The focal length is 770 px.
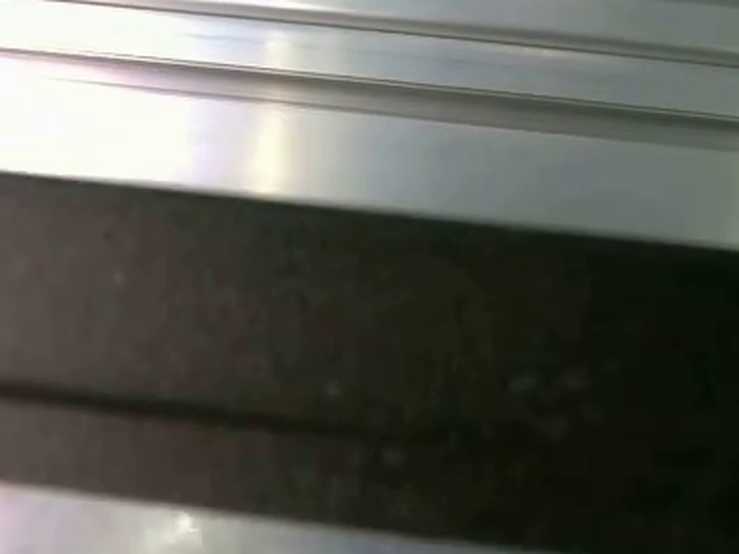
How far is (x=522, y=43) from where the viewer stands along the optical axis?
20.5 centimetres

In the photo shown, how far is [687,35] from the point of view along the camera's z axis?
0.652 feet

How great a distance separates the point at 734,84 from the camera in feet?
0.652

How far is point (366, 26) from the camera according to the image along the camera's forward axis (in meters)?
0.211

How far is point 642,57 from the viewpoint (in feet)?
0.660

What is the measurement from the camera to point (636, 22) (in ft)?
0.655

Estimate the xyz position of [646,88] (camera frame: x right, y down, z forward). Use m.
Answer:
(0.075, -0.051, 0.202)

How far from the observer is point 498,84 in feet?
0.681

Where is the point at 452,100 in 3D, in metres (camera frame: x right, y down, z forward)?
(0.023, -0.049, 0.212)

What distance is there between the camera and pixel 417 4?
8.17 inches

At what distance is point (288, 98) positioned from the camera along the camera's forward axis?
0.714 feet
